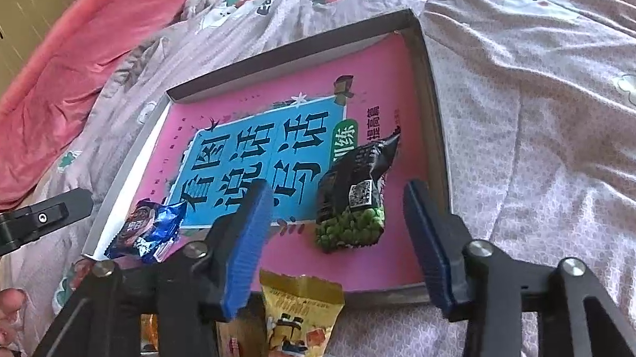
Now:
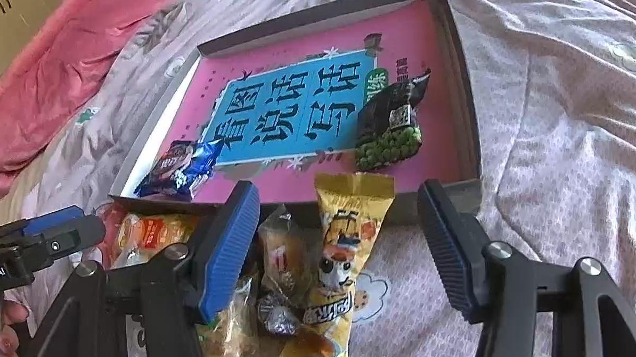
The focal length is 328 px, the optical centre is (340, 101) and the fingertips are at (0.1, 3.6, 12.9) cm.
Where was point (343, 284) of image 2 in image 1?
out of view
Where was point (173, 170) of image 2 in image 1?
[137, 236]
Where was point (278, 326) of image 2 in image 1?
out of view
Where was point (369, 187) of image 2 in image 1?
[316, 291]
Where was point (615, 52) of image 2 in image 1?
[621, 86]
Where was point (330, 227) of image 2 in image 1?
[274, 333]
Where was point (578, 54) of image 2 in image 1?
[578, 93]
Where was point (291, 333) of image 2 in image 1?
out of view
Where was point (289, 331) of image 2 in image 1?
out of view
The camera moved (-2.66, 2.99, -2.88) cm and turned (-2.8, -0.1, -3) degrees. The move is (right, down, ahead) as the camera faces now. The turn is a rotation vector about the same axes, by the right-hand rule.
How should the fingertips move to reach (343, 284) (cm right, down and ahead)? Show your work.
In image 1: out of view, so can't triangulate
Depth ~ 13.0 cm
Right of the camera ~ 0.1 cm
Down from the camera ~ 8.1 cm
Offset = (right, down, depth) - fingertips = (0.1, 8.1, 13.0) - (0.1, 3.6, 12.9) = (0.0, 4.5, 0.1) cm
Would closing now pinch that exact spot? no
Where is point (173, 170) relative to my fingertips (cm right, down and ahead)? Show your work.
In image 1: (137, 236)
Lens distortion: too large to triangulate
Depth ~ 23.0 cm
Right of the camera ~ -13.1 cm
Down from the camera ~ 5.4 cm
Offset = (right, down, depth) - fingertips = (-13.1, 5.4, 23.0) - (0.1, 3.6, 12.9) = (-13.2, 1.8, 10.1) cm
Would closing now pinch that exact spot? no
